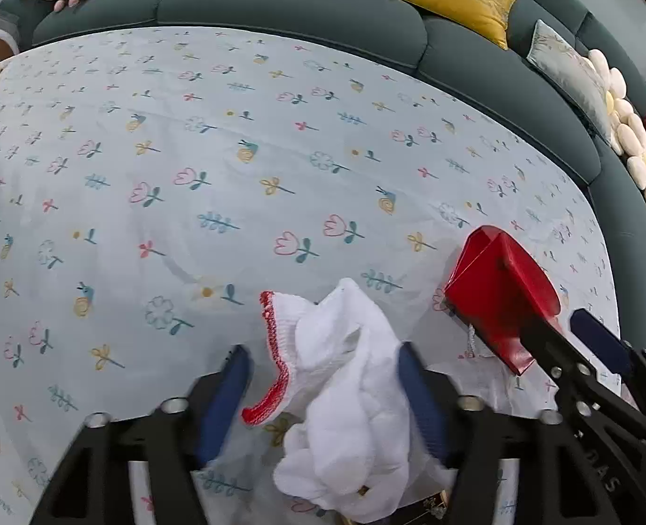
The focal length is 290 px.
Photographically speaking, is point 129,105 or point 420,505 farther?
point 129,105

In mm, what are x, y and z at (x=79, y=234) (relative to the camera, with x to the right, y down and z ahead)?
(-146, -18, 128)

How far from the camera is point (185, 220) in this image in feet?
0.484

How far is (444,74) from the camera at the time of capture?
1.765 ft

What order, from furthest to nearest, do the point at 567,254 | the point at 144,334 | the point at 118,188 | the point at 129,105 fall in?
1. the point at 567,254
2. the point at 129,105
3. the point at 118,188
4. the point at 144,334

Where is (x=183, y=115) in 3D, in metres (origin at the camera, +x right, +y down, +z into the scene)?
(-0.103, -0.109, 0.177)

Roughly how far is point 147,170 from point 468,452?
20.8cm

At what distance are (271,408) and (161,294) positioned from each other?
0.269 ft

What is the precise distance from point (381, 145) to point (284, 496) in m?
0.232

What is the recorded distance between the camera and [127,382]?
0.354 feet

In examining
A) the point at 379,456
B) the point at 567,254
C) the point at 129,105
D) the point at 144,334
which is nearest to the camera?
the point at 379,456

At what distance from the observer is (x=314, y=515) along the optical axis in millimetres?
102

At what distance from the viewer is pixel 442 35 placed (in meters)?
0.532

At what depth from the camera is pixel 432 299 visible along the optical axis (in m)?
0.163

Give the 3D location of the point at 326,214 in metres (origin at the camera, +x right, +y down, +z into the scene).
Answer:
(0.002, -0.028, 0.169)

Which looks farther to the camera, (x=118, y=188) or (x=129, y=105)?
(x=129, y=105)

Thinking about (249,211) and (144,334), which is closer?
(144,334)

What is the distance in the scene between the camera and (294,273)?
0.151m

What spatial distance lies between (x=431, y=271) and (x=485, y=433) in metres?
0.121

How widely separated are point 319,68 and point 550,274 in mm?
287

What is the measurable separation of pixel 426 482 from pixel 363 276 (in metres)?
0.115

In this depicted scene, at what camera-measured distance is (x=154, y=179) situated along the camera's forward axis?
153mm

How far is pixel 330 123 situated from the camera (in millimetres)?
202
